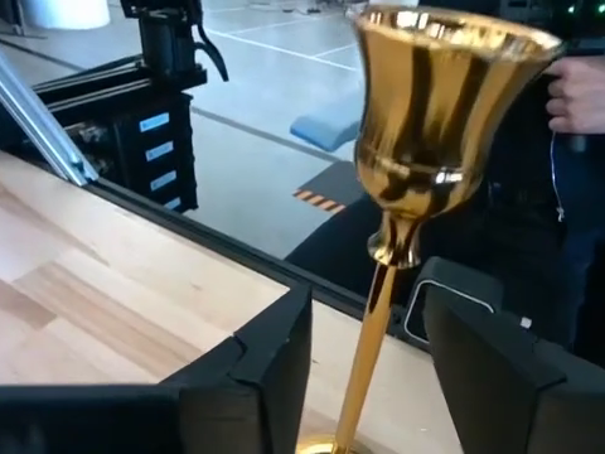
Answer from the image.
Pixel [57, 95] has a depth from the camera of 19.1 in.
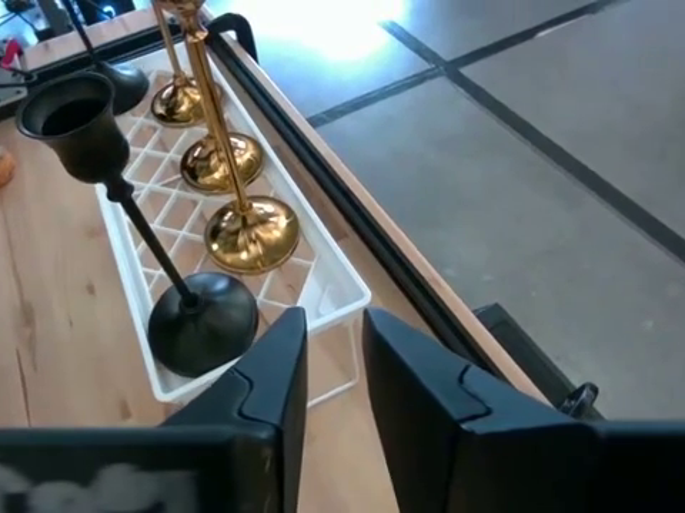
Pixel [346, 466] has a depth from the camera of 14.6 in.
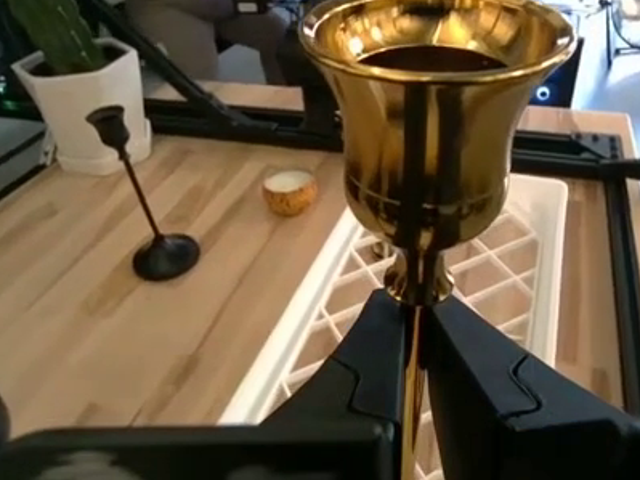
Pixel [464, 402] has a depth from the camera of 2.8 in.
